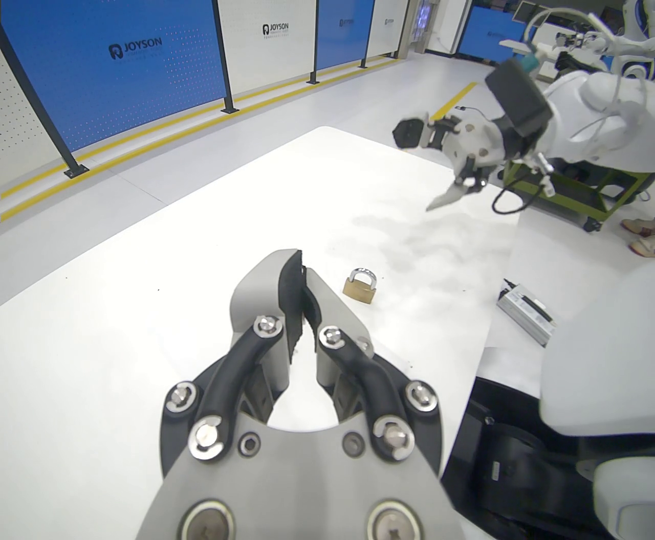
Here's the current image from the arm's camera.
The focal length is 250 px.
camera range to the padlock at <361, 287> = 34.6 cm
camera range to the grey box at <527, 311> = 110.5 cm
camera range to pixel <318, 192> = 53.8 cm
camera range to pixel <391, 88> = 310.5 cm
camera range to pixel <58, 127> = 138.9 cm
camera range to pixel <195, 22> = 172.2 cm
